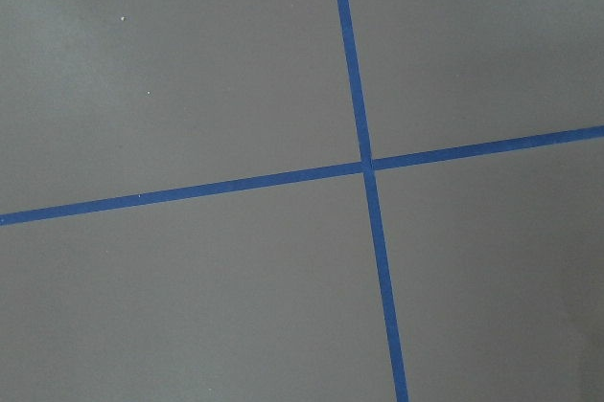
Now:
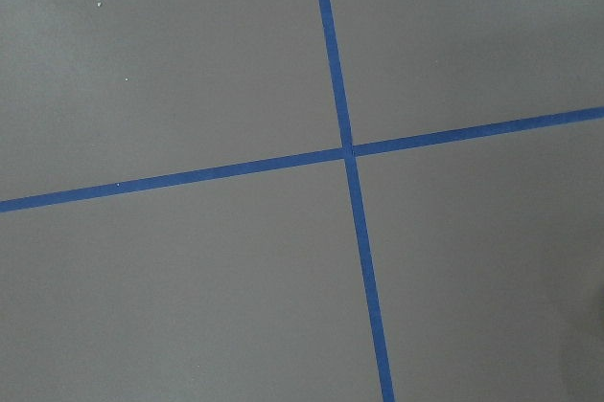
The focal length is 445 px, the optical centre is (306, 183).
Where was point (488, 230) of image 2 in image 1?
[508, 245]
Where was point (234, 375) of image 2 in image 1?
[252, 386]
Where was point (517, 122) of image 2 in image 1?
[538, 138]
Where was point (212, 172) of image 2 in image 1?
[232, 185]
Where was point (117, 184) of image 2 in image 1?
[139, 195]
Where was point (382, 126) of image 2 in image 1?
[401, 141]
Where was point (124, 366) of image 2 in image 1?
[144, 374]
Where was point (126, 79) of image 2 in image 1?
[148, 93]
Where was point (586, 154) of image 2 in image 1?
out of view
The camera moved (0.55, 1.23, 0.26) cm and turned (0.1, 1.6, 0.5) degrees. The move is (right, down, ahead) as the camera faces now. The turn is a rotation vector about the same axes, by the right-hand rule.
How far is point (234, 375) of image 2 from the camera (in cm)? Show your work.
Match in image 1: (252, 386)
Lens distortion: small
Without the rotation = (252, 386) rotated by (-0.1, -1.6, -0.5) degrees = (241, 388)
Parallax in y = 388 - 375 = 13 px
Pixels from centre = 388 - 183 = 205 px
Depth = (focal length · move down - pixels from centre · move ahead) / parallax = (445 · 1.23 - 205 · 0.26) / 13 = (547.35 - 53.3) / 13 = 494.05 / 13 = 38.0 cm
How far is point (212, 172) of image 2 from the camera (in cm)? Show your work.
Match in image 1: (232, 185)
Lens distortion: small
Without the rotation = (232, 185) rotated by (-0.1, -1.6, -0.5) degrees = (219, 186)
Parallax in y = 186 - 172 = 14 px
Pixels from centre = 186 - 183 = 3 px
Depth = (focal length · move down - pixels from centre · move ahead) / parallax = (445 · 1.23 - 3 · 0.26) / 14 = (547.35 - 0.78) / 14 = 546.57 / 14 = 39.0 cm
